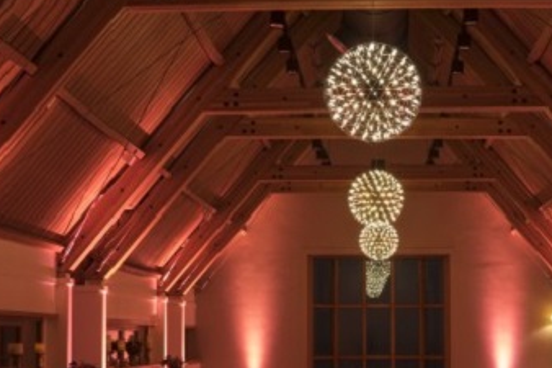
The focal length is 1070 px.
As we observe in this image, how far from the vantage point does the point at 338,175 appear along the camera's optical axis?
16389 mm

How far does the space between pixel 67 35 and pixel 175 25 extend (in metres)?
1.84

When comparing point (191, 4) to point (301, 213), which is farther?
point (301, 213)

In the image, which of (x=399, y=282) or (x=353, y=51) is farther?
(x=399, y=282)

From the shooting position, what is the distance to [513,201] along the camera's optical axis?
1644 cm

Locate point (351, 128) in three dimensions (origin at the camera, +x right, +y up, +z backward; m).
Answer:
(0.43, 0.31, -6.02)

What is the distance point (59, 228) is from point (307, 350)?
762cm

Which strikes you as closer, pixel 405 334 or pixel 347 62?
pixel 347 62

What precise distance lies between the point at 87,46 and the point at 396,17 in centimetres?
372

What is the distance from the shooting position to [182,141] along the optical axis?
11.1 m

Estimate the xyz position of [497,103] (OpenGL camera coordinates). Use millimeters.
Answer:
(2268, 824, -10902)

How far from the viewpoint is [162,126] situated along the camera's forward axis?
11.0m

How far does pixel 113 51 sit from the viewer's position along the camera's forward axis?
911cm

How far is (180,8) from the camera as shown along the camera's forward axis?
26.2 feet

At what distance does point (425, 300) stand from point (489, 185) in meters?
2.67

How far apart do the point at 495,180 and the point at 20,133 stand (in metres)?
9.53

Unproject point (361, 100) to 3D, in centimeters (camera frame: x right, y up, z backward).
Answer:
(47, 46, -590)

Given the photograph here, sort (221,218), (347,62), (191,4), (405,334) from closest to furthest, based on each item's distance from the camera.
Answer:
1. (347,62)
2. (191,4)
3. (221,218)
4. (405,334)

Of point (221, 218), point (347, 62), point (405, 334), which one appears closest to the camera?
point (347, 62)

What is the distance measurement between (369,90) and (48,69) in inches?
120

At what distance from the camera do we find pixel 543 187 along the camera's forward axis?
14.4 m

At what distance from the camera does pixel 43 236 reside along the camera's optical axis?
10.7m

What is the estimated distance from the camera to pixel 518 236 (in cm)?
1774
